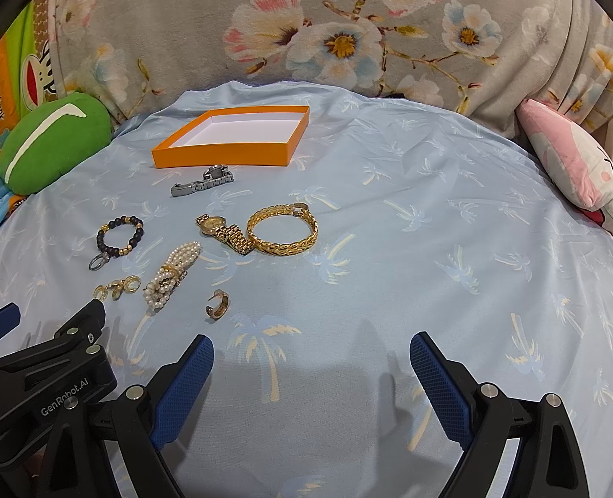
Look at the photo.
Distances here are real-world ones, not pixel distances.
The straight-line distance between the spot at (338, 129) and the spot at (439, 262) is 12.1 inches.
The spot at (338, 129) is at a depth of 16.0 inches.
The camera sees the spot at (314, 482) at a depth of 3.3 inches.
The distance separating the spot at (173, 329) and the spot at (356, 429) is roughly 4.8 inches.
In the depth comparison of the spot at (420, 308) and the spot at (160, 247), the closer one is the spot at (420, 308).
The depth of the spot at (173, 329) is 5.6 inches.
Of the spot at (439, 262) and the spot at (356, 429), nearest the camera position is the spot at (356, 429).
The real-world distance between the spot at (314, 482) and the spot at (160, 247) is approximately 8.1 inches.
